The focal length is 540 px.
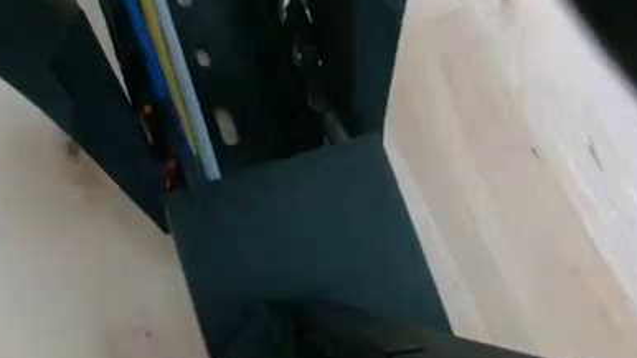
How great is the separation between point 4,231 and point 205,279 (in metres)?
0.09

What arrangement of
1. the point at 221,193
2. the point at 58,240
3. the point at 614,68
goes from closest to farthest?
the point at 221,193, the point at 58,240, the point at 614,68

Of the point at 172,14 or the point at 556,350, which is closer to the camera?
the point at 172,14

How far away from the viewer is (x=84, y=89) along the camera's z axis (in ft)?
0.34

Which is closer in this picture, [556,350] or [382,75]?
[382,75]

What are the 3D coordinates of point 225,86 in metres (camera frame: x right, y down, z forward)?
(-0.024, -0.023, 0.136)

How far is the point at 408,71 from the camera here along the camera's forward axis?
0.18 m

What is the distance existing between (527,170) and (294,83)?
8.9 cm

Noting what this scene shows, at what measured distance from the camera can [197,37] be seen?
13.8 centimetres

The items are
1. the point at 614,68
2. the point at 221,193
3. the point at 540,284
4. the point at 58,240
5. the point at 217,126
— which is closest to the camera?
the point at 221,193

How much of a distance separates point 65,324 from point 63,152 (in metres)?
0.05

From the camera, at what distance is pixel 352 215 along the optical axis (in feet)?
0.37

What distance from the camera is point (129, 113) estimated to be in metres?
0.11

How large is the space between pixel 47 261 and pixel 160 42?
7.6cm

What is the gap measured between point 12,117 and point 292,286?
0.11 metres

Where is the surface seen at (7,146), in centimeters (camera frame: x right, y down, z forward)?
(-9.7, -1.1, 15.6)

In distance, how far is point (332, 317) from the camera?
0.09 meters

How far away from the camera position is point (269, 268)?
10.8 centimetres

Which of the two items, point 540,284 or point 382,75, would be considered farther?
point 540,284

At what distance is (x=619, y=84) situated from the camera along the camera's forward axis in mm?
196

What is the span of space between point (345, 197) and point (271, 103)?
0.04 m

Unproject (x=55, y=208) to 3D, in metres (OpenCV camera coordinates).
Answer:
(-0.080, 0.009, 0.154)

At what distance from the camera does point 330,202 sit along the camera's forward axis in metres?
0.11
